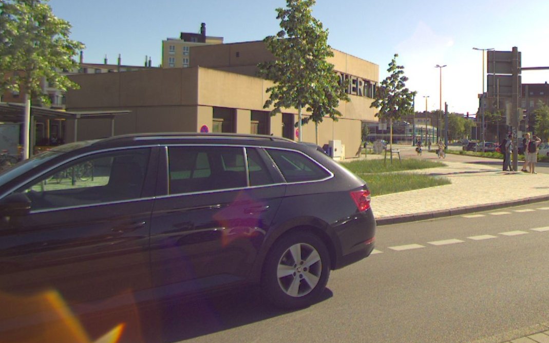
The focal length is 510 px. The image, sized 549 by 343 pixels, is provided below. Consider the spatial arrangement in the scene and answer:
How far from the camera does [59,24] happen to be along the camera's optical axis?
12202 millimetres

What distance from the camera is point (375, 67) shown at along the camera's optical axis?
41.6 m

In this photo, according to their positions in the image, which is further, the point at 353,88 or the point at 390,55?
the point at 353,88

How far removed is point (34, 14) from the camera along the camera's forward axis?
1189 centimetres

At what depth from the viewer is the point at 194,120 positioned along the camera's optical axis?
24.0 m

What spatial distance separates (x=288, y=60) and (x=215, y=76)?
1224cm

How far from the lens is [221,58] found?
34.4 m

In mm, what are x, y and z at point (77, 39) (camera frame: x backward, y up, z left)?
(-12216, 2923, 4430)

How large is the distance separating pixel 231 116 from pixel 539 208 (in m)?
18.6

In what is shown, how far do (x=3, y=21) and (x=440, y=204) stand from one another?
975cm

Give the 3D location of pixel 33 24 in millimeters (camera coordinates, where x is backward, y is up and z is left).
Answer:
(-12541, 3320, 5512)

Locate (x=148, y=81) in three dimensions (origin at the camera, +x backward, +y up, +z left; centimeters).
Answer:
(-2538, 420, 594)

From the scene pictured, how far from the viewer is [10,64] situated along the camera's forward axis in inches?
484

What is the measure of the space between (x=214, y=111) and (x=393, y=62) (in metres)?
9.51

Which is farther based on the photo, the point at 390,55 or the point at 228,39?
the point at 228,39

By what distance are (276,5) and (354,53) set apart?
25.6m

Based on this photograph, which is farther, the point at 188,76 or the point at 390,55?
the point at 390,55

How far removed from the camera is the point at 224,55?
1351 inches

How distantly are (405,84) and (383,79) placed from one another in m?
1.28

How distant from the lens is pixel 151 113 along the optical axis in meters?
25.4

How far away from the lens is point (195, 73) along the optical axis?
78.3ft

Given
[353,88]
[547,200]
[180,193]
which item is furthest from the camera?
[353,88]

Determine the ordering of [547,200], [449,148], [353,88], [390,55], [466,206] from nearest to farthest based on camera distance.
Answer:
[466,206] < [547,200] < [390,55] < [353,88] < [449,148]
